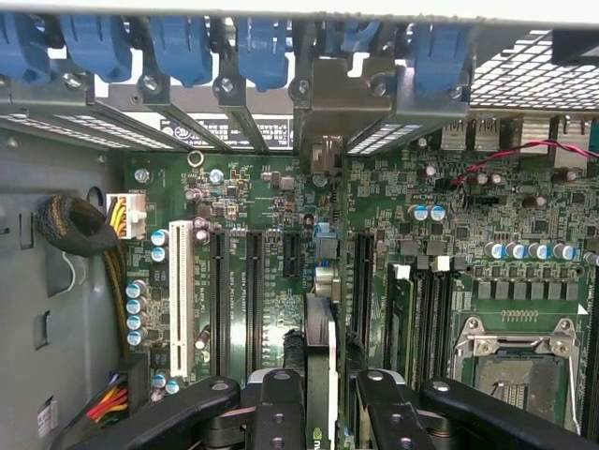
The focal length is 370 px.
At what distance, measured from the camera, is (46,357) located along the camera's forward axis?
0.513ft

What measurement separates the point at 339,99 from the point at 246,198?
0.386 feet

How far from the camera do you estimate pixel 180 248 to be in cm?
19.9

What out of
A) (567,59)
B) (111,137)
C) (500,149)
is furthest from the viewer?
(500,149)

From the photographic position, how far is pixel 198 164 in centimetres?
20.5

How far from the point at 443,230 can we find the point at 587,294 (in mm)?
97

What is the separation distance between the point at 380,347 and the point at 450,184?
0.331 feet

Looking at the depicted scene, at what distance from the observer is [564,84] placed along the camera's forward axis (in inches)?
5.31

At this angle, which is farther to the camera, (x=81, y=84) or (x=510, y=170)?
(x=510, y=170)

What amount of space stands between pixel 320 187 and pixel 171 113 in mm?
109

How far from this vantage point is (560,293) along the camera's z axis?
20.9cm

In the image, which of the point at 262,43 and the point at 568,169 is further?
the point at 568,169

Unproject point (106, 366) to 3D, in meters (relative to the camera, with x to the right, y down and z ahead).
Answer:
(-0.107, 0.076, 0.202)

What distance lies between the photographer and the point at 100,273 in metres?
0.197

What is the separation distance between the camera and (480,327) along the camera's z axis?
0.216 m

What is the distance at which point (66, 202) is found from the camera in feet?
0.498

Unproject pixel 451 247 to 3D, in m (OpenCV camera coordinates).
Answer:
(0.089, 0.010, 0.213)

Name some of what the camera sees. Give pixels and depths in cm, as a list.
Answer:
- gpu (318, 343): 13.9 cm
- circuit board (272, 193): 20.9 cm
